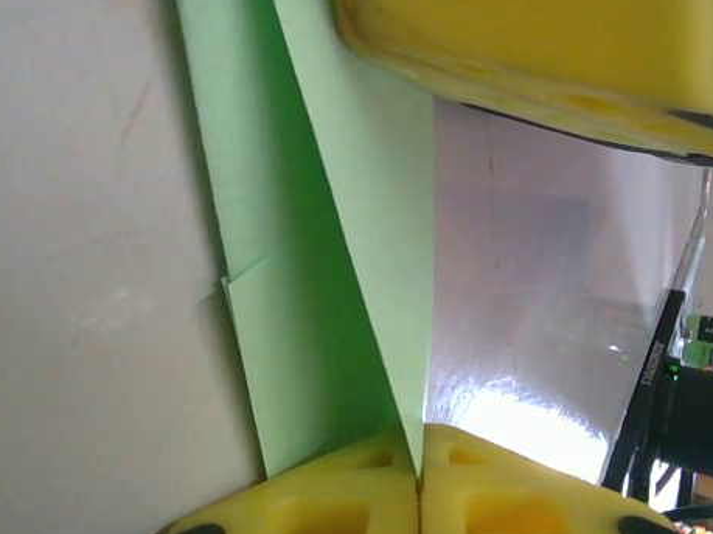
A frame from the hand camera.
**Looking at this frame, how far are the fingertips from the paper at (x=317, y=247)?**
Approximately 40 mm.

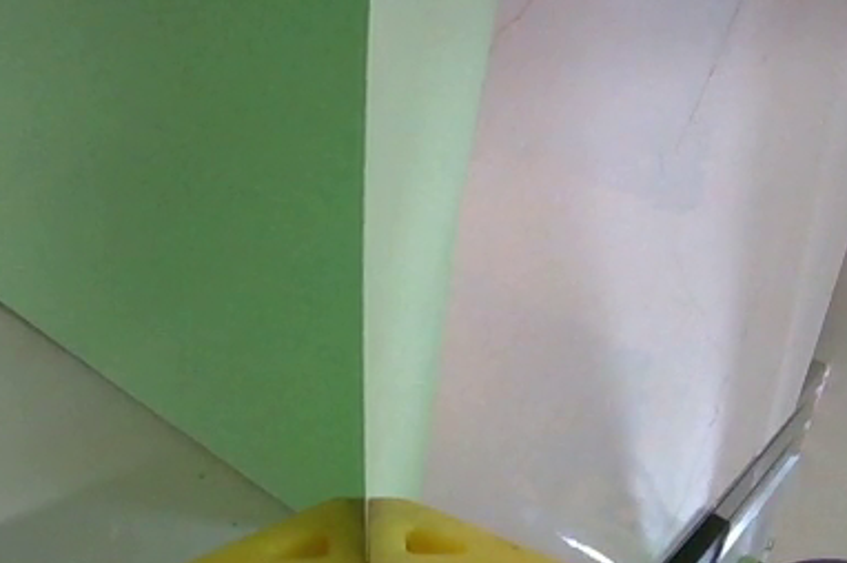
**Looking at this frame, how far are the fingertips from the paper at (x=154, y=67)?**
Approximately 55 mm.

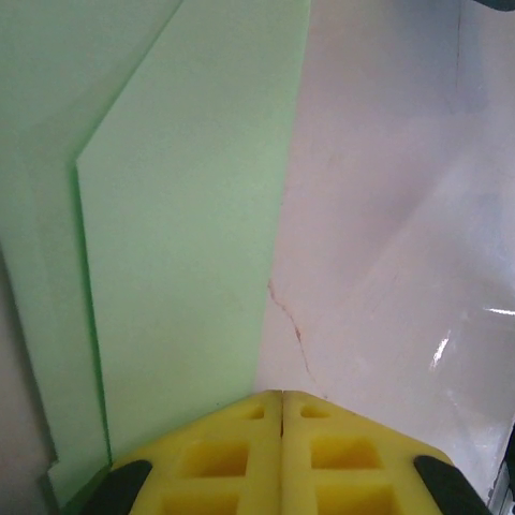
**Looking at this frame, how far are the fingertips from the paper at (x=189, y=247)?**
Approximately 43 mm.

